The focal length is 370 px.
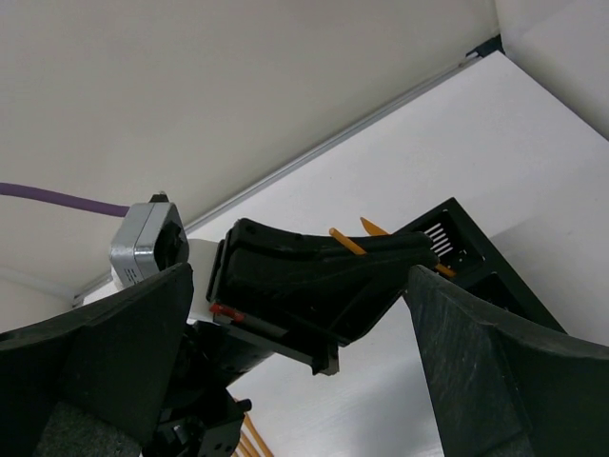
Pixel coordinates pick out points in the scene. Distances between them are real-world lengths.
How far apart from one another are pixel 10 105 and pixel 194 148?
295 mm

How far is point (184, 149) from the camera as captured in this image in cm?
74.0

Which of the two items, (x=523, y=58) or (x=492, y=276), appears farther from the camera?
(x=523, y=58)

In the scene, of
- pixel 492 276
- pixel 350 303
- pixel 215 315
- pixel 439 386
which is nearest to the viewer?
pixel 439 386

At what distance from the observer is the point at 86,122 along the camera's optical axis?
651 millimetres

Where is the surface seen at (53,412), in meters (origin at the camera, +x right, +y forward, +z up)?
(-0.050, 0.071, -0.036)

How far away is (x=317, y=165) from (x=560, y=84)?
0.43 metres

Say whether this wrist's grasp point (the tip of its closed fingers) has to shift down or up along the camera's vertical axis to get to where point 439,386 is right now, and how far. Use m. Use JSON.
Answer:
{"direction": "down", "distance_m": 0.029}

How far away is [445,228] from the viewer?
43.3cm

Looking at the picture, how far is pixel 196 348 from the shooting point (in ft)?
0.86

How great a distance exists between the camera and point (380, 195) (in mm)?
644

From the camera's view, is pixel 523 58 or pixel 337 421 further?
pixel 523 58

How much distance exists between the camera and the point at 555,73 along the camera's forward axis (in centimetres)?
57.6

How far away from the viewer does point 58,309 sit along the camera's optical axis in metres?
0.98

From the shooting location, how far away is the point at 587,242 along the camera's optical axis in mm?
453

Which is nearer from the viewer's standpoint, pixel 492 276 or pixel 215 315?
pixel 215 315

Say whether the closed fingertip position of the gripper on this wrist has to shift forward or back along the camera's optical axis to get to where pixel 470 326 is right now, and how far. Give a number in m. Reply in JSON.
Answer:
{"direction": "back", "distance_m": 0.060}

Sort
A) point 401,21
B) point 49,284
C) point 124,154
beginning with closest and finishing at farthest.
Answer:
point 401,21 → point 124,154 → point 49,284

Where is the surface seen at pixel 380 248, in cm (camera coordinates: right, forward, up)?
(4.1, 22.8, -1.4)

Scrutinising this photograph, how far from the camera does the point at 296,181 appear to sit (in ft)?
2.52

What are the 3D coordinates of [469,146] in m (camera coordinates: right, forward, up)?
(0.255, 0.605, 0.130)

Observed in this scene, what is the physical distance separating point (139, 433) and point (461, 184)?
56.2 cm

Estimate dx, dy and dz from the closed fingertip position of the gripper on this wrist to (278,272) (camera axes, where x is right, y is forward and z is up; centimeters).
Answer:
(-1.4, 6.5, -0.8)

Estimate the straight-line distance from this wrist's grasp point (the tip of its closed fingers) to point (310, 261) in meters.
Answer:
0.08

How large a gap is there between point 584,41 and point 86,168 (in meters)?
0.84

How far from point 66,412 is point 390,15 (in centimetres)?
70.7

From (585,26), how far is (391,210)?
343mm
